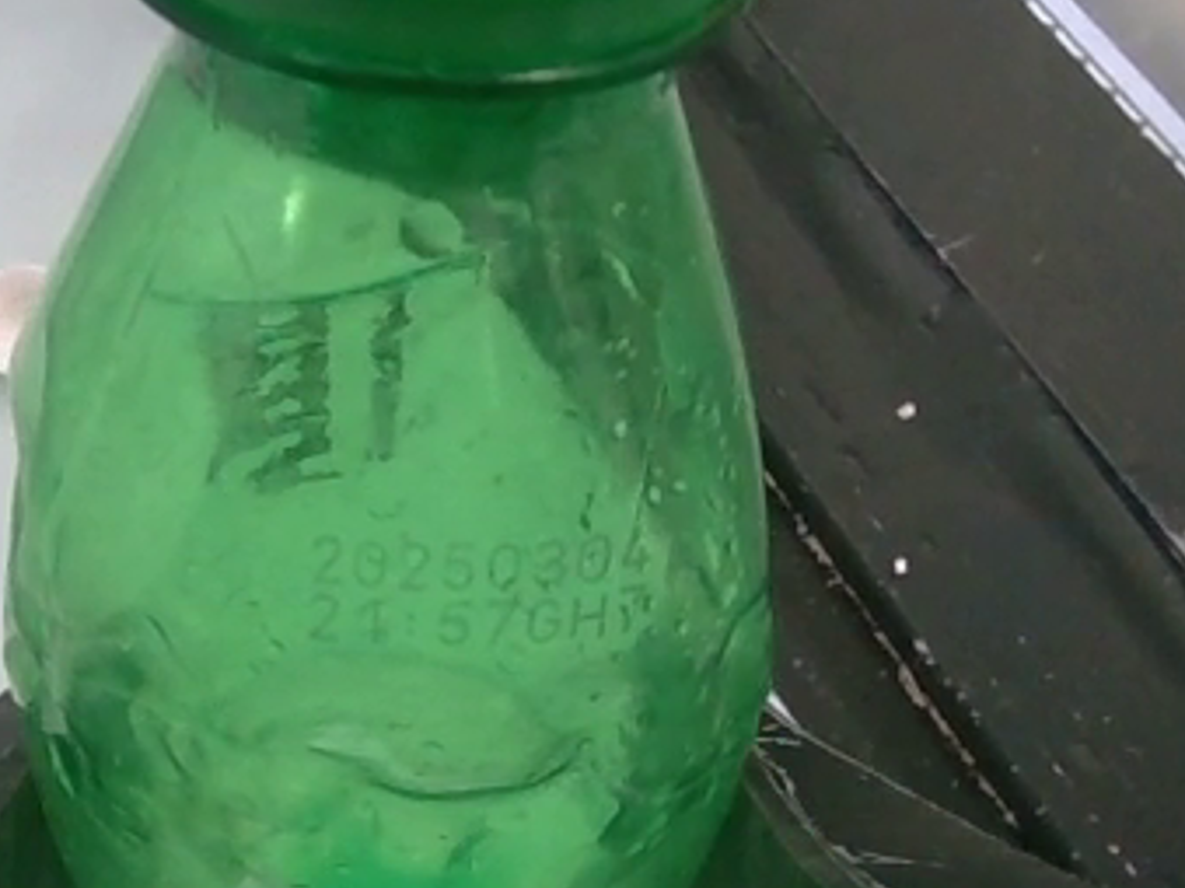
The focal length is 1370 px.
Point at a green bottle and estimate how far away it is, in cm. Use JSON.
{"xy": [389, 589], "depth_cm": 8.2}
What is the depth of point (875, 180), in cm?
34.2
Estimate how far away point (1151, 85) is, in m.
0.335
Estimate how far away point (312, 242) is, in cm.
7.8
